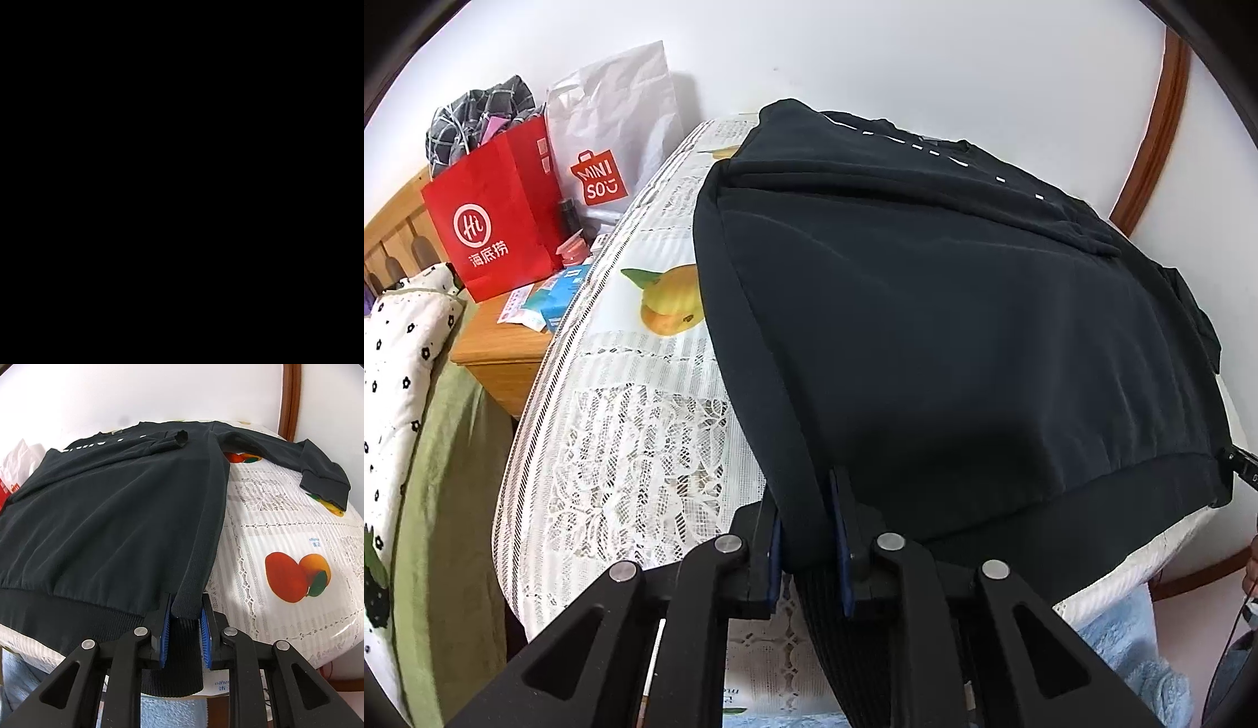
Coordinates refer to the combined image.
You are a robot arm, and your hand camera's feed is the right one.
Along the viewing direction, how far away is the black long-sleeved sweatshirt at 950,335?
~159 millimeters
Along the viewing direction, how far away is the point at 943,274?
~189 millimeters
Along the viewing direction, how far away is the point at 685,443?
~134 millimeters
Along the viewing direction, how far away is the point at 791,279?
~172 millimeters
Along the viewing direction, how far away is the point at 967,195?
~271 millimeters
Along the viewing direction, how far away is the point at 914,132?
~479 millimeters
